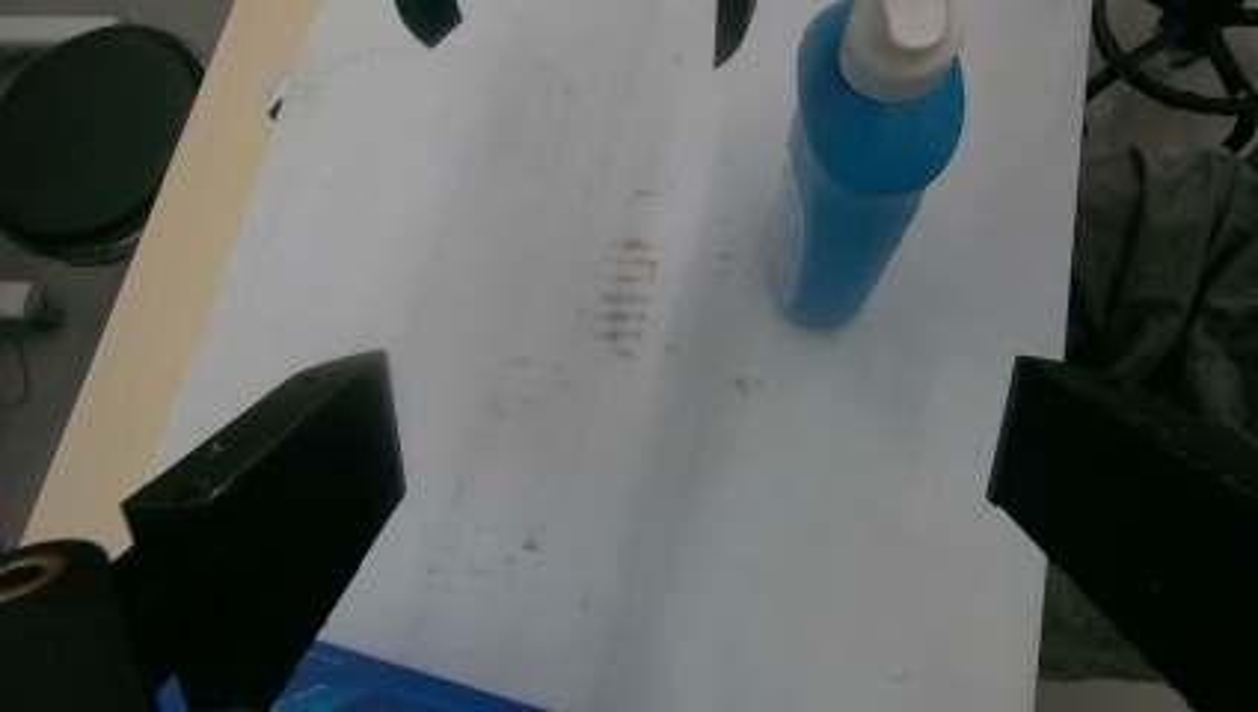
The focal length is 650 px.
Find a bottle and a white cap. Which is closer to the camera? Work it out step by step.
Bottle: pixel (879, 114), depth: about 19.6 cm
White cap: pixel (903, 37), depth: about 17.3 cm
Depths: 17.3 < 19.6
Answer: white cap
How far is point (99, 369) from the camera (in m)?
0.436
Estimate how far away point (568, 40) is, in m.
0.425
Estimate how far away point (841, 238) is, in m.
0.249
